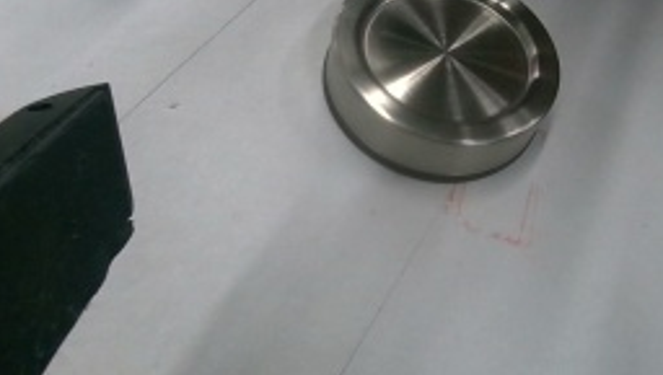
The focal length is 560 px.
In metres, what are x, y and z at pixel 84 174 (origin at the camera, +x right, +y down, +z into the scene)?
(-0.031, -0.002, 0.074)

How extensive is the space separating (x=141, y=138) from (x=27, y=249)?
0.343 ft

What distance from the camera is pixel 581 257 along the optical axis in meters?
0.160

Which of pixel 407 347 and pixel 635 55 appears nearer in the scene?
pixel 407 347

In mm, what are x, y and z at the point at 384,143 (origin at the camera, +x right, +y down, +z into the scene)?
(15, -13, 161)

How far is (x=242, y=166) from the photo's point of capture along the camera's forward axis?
16.4 cm

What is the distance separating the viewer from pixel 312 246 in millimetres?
155

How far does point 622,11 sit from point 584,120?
0.204ft

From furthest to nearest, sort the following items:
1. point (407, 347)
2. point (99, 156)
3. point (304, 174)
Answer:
point (304, 174) > point (407, 347) > point (99, 156)

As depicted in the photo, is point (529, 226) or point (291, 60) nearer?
point (529, 226)

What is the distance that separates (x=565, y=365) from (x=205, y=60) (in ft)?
0.454

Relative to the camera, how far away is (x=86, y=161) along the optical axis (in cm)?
7.4

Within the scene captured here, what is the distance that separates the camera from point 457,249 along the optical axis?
0.518 ft

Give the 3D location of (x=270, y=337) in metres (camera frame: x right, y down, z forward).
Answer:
(-0.015, 0.037, 0.143)

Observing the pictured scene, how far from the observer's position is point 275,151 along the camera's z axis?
0.550 ft

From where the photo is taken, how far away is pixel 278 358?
0.461 ft

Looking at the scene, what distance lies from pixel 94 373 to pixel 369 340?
6.5cm

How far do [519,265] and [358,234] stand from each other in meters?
0.046

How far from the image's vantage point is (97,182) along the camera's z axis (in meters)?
0.076

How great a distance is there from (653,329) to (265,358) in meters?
0.106

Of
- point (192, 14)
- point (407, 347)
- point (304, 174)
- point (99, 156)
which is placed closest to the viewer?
point (99, 156)

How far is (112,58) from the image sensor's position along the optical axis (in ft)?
0.584

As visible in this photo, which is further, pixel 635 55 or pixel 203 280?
pixel 635 55
